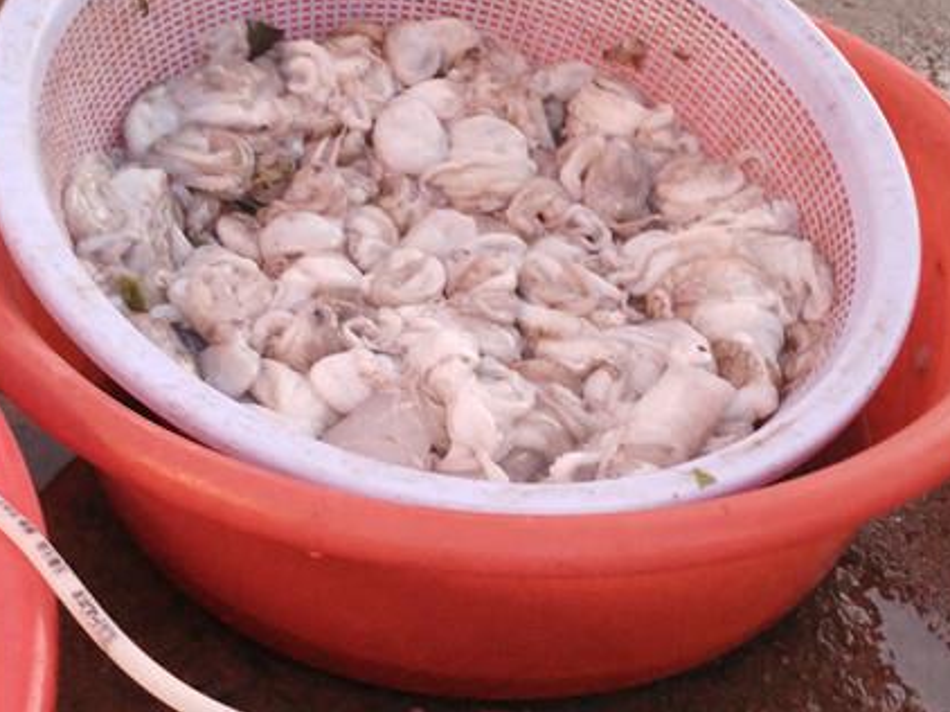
How long is it, the pile of squid seen at (451, 255) (m)? No need to be exact.
The estimate for the length of the pile of squid seen at (451, 255) is 0.4m.
